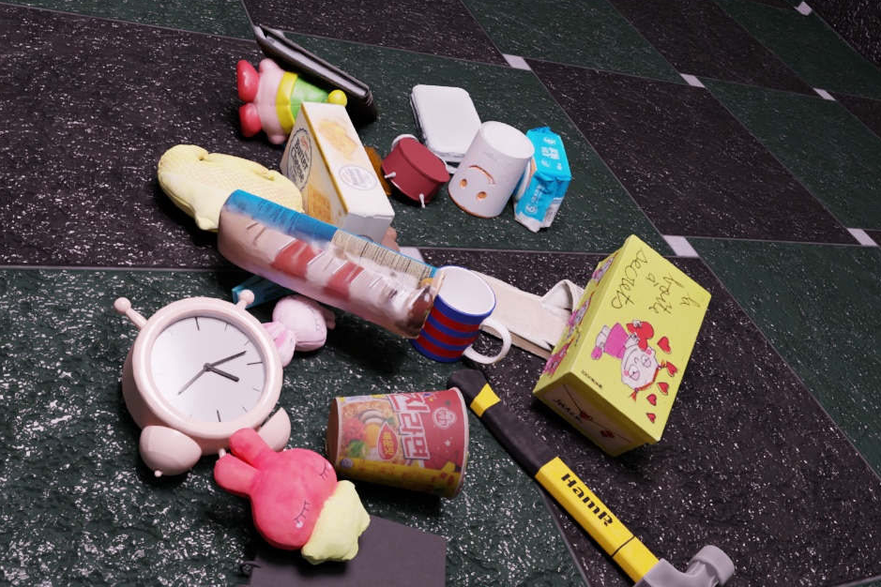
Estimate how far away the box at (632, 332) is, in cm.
94.5
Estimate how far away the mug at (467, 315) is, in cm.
92.6
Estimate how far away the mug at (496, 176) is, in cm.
116.4
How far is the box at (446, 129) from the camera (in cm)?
128.2
